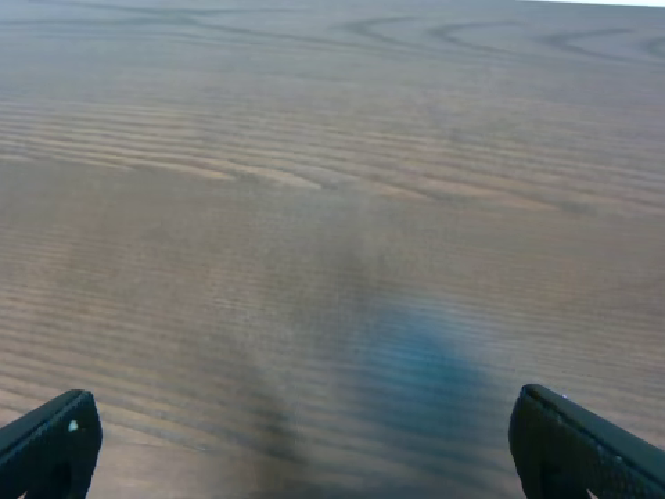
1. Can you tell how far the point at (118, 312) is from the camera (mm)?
243
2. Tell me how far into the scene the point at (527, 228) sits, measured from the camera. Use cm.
29.8
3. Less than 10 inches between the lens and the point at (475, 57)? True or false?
false
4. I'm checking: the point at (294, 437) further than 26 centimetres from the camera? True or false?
false
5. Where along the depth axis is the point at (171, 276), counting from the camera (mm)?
260
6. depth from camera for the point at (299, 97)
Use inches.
15.3
